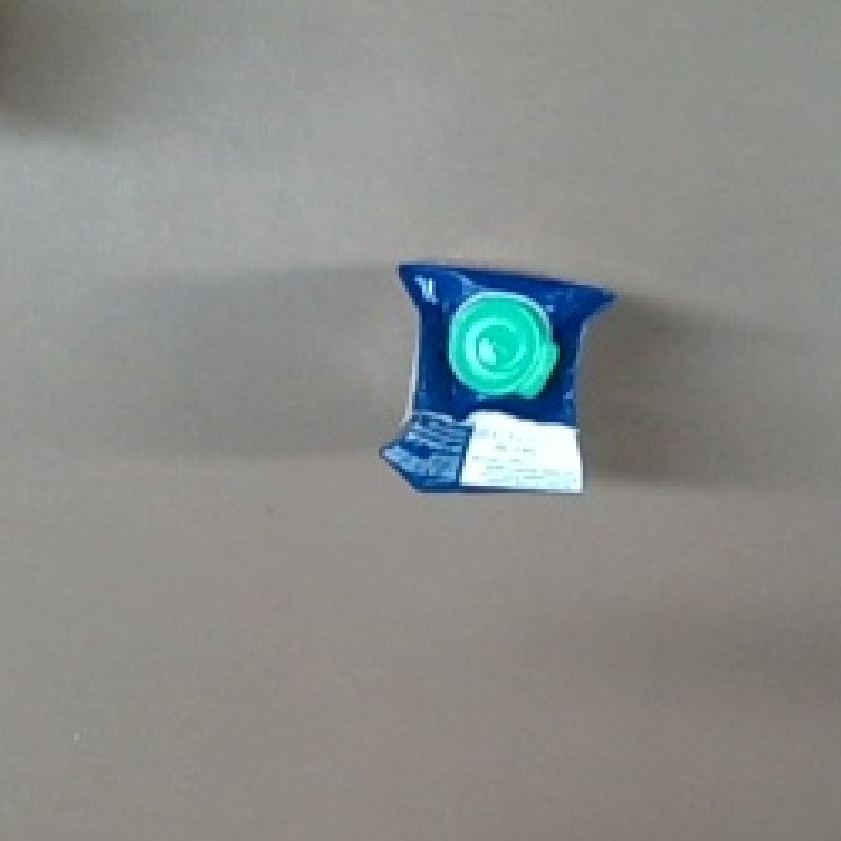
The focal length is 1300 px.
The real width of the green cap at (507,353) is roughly 1.3 inches.
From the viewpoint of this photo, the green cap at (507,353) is 16.1 inches away.
